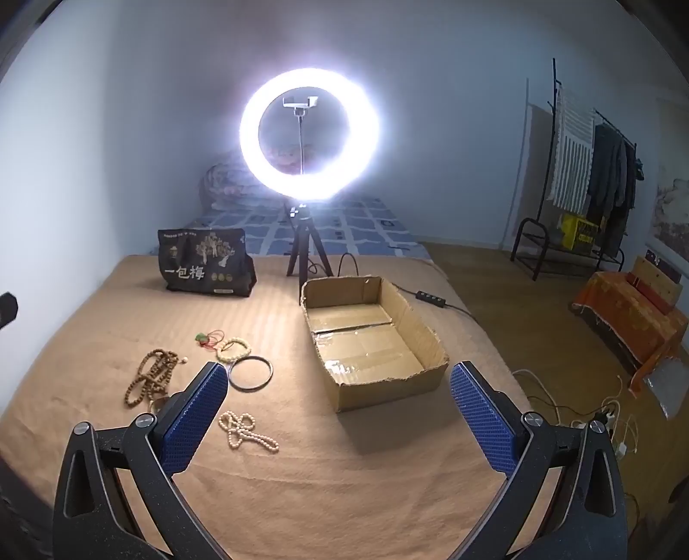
### To land on the black snack bag near x=204, y=261, should the cardboard box near x=377, y=350 move up or down on screen?
up

### Quick check: is the cardboard box near x=377, y=350 narrow enough for fingers that open to 40cm? Reply YES or NO.
YES

### In the picture, is the black snack bag near x=204, y=261 further left or further right than the cardboard box near x=377, y=350?
left

